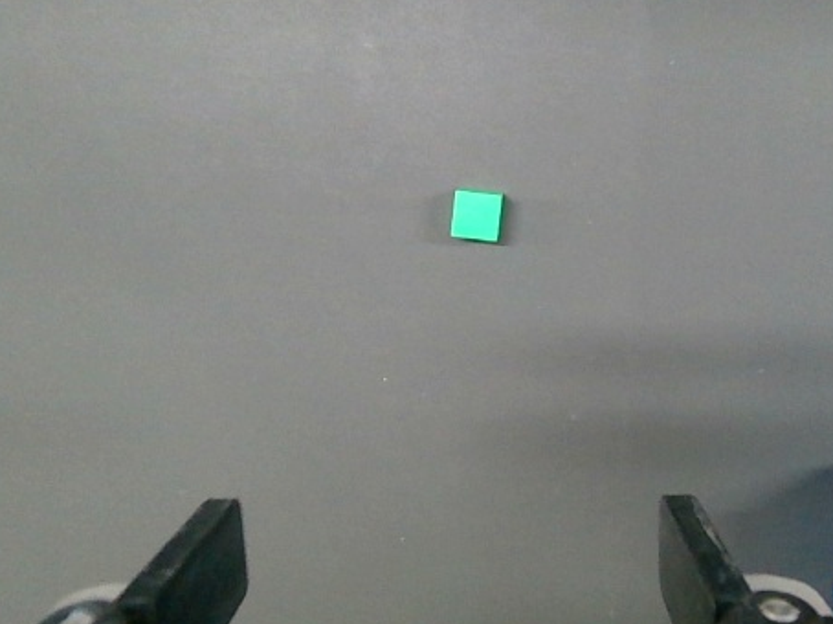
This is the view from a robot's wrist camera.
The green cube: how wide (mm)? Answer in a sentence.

The breadth of the green cube is about 40 millimetres.

